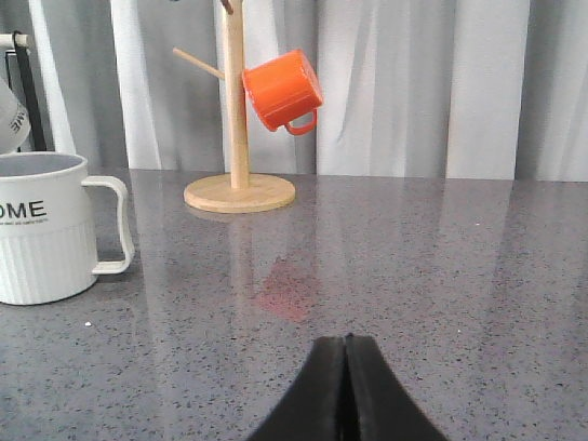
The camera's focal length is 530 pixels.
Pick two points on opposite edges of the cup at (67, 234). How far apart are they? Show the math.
Physical span ≈ 11.3 cm
Endpoints: (67, 154), (67, 297)
Span in the image = 297 − 154 = 143 px
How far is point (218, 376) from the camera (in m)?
0.320
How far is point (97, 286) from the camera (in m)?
0.422
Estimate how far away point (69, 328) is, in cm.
36.6
